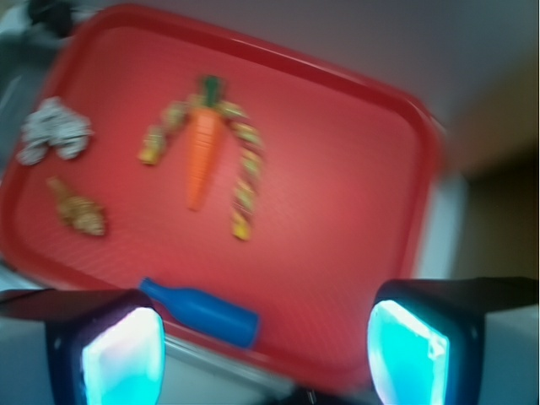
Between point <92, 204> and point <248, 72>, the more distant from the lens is point <248, 72>.
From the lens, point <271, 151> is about 281 millimetres away.
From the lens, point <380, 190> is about 279 millimetres away.
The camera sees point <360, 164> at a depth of 282 millimetres.
